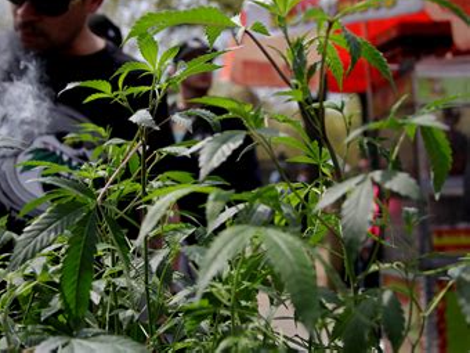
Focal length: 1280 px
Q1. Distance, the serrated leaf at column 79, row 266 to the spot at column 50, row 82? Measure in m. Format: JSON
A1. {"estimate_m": 1.02}

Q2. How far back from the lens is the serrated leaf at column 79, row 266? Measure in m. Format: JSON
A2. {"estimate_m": 1.27}

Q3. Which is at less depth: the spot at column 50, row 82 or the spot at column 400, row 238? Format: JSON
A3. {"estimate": "spot at column 400, row 238"}

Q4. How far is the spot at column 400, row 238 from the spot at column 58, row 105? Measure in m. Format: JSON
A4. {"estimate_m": 0.97}

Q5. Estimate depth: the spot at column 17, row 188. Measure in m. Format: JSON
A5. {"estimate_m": 2.10}

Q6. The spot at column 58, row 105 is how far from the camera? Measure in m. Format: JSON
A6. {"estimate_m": 2.22}

